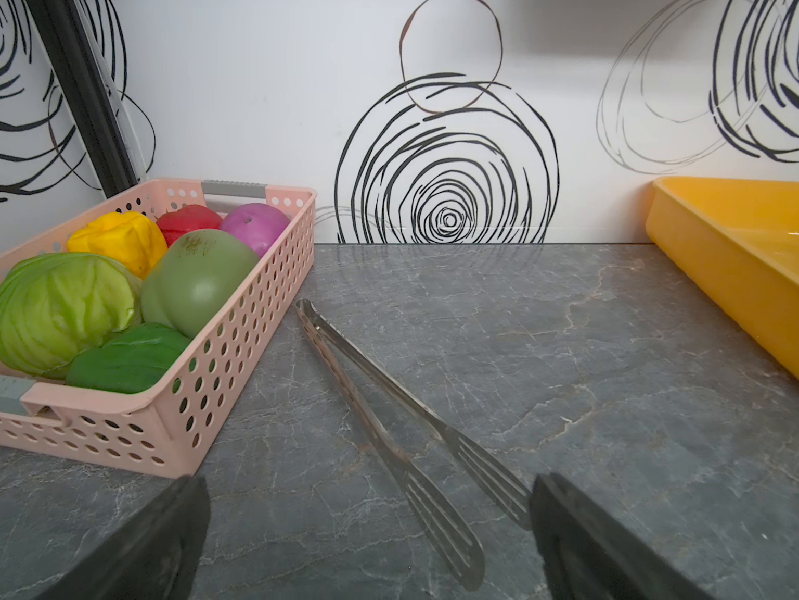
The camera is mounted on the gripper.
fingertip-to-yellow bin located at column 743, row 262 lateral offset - right 13.7 inches
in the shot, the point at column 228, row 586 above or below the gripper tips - below
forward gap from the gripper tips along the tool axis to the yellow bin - 9.3 inches
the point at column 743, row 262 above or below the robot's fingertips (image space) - above
